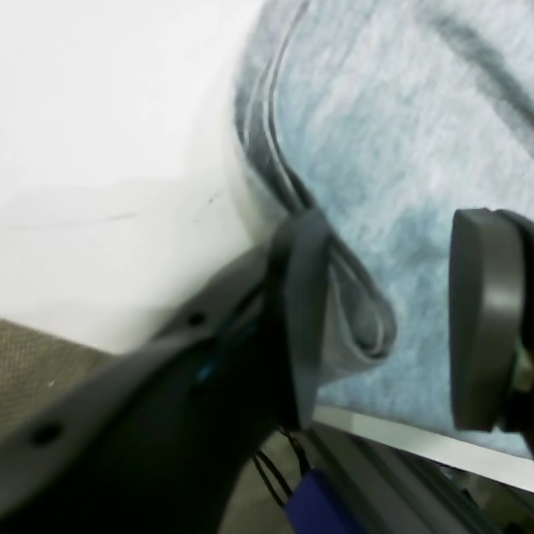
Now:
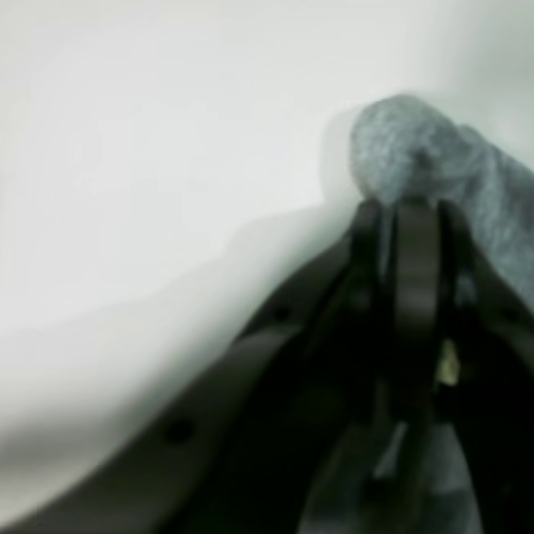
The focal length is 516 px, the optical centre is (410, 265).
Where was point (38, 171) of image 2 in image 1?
out of view
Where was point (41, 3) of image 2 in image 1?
out of view
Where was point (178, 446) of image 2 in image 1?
on the gripper
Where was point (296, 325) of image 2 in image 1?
on the gripper
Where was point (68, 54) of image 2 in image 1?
out of view
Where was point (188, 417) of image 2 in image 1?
on the gripper
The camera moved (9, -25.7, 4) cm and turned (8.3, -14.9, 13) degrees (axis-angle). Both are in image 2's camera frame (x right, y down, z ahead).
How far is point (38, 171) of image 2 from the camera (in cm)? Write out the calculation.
Match in image 1: out of view, so can't triangulate
Depth ≈ 10.2 cm
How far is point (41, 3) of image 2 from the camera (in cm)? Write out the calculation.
Match in image 1: out of view, so can't triangulate
Depth ≈ 10.0 cm
